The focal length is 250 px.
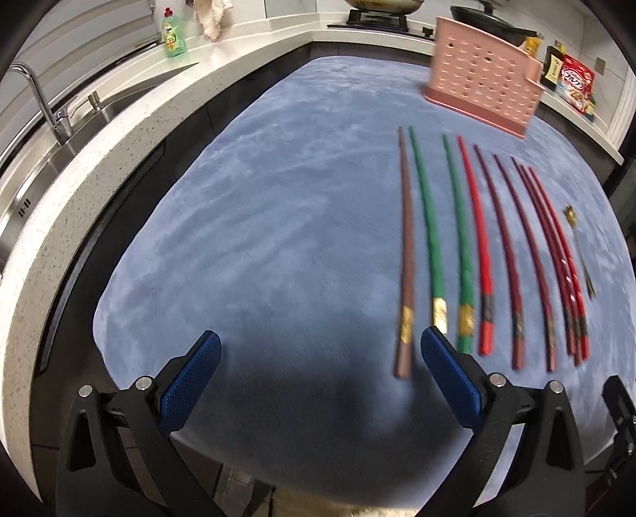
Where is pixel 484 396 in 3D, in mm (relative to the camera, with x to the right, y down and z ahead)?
(54, 45, 57)

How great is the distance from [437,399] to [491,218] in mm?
151

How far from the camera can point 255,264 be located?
15.2 centimetres

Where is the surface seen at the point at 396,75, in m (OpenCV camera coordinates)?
(0.147, -0.343, 0.348)

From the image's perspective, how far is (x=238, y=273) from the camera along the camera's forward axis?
149 mm

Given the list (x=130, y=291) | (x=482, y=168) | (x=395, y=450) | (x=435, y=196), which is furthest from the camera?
(x=482, y=168)

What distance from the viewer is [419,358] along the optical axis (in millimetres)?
119

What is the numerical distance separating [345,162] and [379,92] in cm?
19.4

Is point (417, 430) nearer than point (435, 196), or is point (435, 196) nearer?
point (417, 430)

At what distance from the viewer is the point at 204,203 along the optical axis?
0.182 meters

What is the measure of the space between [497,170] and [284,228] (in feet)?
0.765

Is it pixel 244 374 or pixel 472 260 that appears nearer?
pixel 244 374

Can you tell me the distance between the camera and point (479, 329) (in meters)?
0.124

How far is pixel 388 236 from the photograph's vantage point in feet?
0.523

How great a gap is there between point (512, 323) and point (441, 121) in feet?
0.834

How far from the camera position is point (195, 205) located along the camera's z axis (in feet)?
0.593

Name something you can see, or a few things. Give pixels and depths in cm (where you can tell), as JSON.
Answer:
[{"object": "blue mat", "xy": [278, 223], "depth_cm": 16.8}, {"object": "sink", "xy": [41, 177]}]

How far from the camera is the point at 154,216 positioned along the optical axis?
0.180 metres
